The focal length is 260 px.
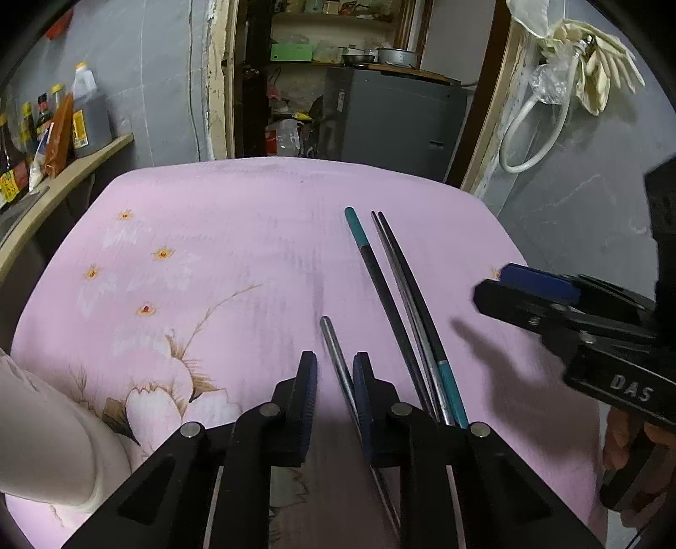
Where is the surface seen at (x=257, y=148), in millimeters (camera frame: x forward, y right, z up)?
(1172, -402, 768)

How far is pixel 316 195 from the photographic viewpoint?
0.699 ft

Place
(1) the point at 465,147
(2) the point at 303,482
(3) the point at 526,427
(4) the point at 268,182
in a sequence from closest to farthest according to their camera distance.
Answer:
1. (2) the point at 303,482
2. (3) the point at 526,427
3. (4) the point at 268,182
4. (1) the point at 465,147

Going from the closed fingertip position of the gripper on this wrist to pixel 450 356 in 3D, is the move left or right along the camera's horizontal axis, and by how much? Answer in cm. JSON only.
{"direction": "right", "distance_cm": 6.7}

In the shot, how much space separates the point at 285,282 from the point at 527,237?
738mm

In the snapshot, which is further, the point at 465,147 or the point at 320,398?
the point at 465,147

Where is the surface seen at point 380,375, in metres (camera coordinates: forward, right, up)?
(0.125, 0.023, -0.041)

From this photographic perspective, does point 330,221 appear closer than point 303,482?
No

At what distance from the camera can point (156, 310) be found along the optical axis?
0.127m

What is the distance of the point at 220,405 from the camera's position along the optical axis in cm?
10.4

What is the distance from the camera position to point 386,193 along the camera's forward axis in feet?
0.775

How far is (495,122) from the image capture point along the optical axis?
0.481 m

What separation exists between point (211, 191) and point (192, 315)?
4.92 inches

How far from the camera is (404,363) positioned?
0.130 meters

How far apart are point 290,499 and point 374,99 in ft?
3.256

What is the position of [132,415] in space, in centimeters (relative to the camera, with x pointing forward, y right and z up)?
(8.9, -10.0, -6.0)

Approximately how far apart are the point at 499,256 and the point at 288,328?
20.3 centimetres

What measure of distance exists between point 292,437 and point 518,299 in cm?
10.9

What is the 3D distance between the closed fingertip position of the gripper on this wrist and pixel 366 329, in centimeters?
2.6

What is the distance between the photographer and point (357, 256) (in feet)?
0.581

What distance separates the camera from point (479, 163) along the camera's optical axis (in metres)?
0.590

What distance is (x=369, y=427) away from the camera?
73mm

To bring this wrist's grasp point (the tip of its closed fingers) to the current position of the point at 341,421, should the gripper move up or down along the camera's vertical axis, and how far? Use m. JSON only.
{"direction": "down", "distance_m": 0.023}

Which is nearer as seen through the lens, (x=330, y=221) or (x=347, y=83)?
(x=330, y=221)

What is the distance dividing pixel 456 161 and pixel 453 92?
1.173 feet

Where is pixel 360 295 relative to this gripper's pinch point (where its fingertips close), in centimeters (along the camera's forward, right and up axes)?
(2.5, 1.6, 3.4)

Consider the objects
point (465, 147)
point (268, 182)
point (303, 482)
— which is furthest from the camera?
point (465, 147)
